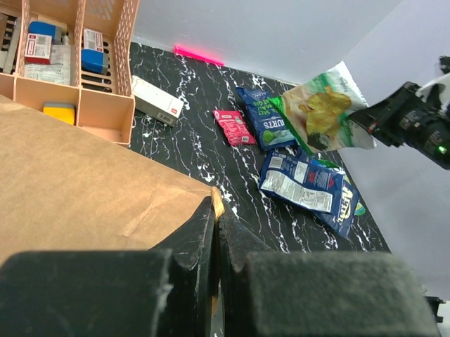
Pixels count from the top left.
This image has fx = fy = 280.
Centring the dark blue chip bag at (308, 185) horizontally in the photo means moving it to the left.
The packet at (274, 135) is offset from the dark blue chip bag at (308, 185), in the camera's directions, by 64 mm left, 128 mm up and 77 mm forward.
